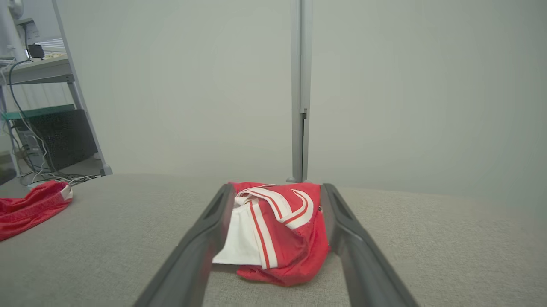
[request] Depth reading at the spot at pixel (454, 186)? Tell me briefly.
[reply] Roughly 635 millimetres.
[request] How distant is the spot at pixel (425, 82) from the spot at pixel (158, 151)? Tell me briefly.
[reply] approx 1018 millimetres
[request] Give me the range from the camera to the spot at pixel (158, 151). Tell me briefly.
[reply] Close to 938 millimetres.
[request] The spot at pixel (283, 36) — depth? Tell me briefly.
[reply] Depth: 644 millimetres.
[request] I want to know how far the spot at pixel (205, 244) is from the camera. Tell me briefly.
[reply] 71 millimetres.
[request] Give me the depth of the spot at pixel (154, 120). Tell me briefly.
[reply] That's 884 millimetres.
[request] Does the spot at pixel (425, 82) or the spot at pixel (367, 195) sit farther from the camera? Tell me briefly.
[reply] The farther one is the spot at pixel (425, 82).
